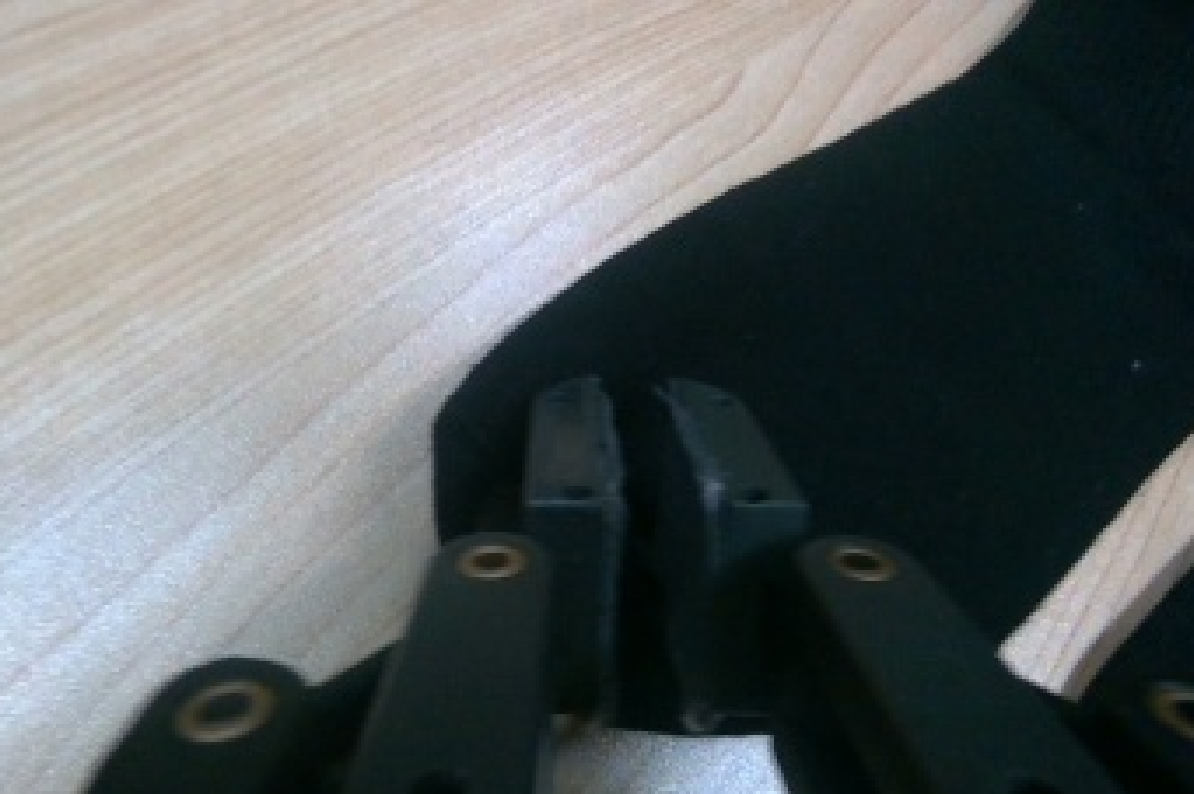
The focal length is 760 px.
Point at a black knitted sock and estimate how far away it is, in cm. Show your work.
Location: (985, 299)
Endpoints: (792, 164), (1045, 587)
Size in pixels = sqrt((1045 - 792)^2 + (587 - 164)^2) = 493 px
True size: about 8.5 cm
Distance from the camera = focal length * true size / size in pixels = 760 * 8.5 / 493 = 13.1 cm
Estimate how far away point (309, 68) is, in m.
0.137
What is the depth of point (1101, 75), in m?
0.169
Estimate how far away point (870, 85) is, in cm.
16.2
